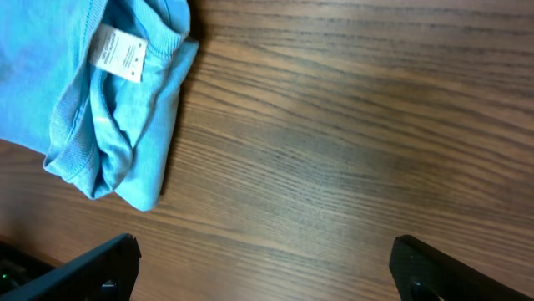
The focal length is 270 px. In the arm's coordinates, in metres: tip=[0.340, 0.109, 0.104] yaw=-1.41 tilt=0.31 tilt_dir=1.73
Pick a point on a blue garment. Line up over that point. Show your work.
Blue garment: at (93, 118)
Where the gripper would land: (314, 136)
Error right in the image ≈ -0.151 m
Error up in the image ≈ 0.012 m
Image right, in the arm's axes = (cos(yaw), sin(yaw)) = (cos(-1.41), sin(-1.41)) = (0.160, -0.987)
Image up, in the arm's axes = (-sin(yaw), cos(yaw)) = (0.987, 0.160)
Move = error right × image right + error up × image up = -0.151 × (0.160, -0.987) + 0.012 × (0.987, 0.160) = (-0.012, 0.151) m
Target = tip + move = (0.340, 0.109) + (-0.012, 0.151) = (0.328, 0.260) m
Distance to move = √((-0.012)² + 0.151²) = 0.151 m
Already lined up (within 0.02 m)? 0.151 ≥ 0.02, so no
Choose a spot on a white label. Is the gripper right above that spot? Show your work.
White label: at (118, 50)
Where the gripper would land: (314, 136)
Error right in the image ≈ -0.122 m
Error up in the image ≈ 0.057 m
Image right, in the arm's axes = (cos(yaw), sin(yaw)) = (cos(-1.41), sin(-1.41)) = (0.160, -0.987)
Image up, in the arm's axes = (-sin(yaw), cos(yaw)) = (0.987, 0.160)
Move = error right × image right + error up × image up = -0.122 × (0.160, -0.987) + 0.057 × (0.987, 0.160) = (0.037, 0.130) m
Target = tip + move = (0.340, 0.109) + (0.037, 0.130) = (0.377, 0.239) m
Distance to move = √(0.037² + 0.130²) = 0.135 m
Lined up (within 0.02 m)? 0.135 ≥ 0.02, so no
